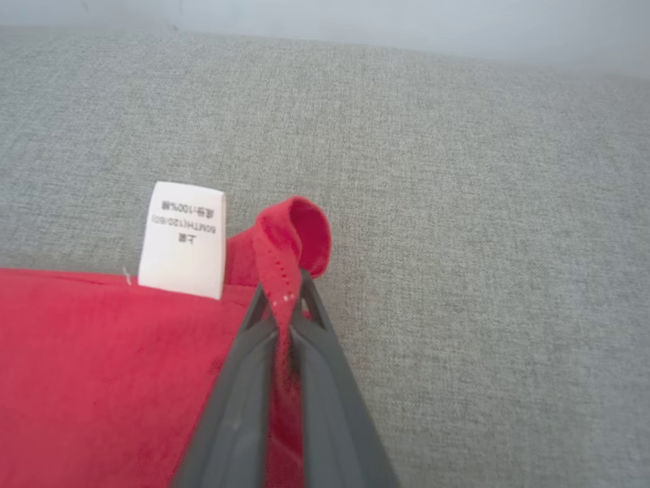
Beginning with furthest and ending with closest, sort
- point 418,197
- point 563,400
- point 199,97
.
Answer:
point 199,97
point 418,197
point 563,400

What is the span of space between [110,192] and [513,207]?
0.17 meters

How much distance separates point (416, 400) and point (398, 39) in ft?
1.06

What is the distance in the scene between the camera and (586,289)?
0.425 ft

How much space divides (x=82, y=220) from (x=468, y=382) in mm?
160

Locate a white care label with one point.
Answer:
[181, 238]

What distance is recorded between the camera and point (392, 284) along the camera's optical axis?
0.12 metres

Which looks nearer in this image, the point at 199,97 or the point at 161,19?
the point at 199,97

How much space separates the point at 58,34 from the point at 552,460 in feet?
1.07

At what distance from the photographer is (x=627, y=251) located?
5.48 inches

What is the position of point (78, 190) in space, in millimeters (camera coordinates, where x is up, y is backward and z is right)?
(24, -137, -107)

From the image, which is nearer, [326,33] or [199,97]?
[199,97]

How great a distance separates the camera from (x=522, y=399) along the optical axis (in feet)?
0.36

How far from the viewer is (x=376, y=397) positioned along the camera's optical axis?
0.11 meters

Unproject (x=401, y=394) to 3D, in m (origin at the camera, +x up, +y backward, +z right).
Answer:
(-0.049, -0.107, 0.025)

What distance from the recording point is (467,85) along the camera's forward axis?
7.33 inches

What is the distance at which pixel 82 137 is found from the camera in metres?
0.15

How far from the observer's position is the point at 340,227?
135mm
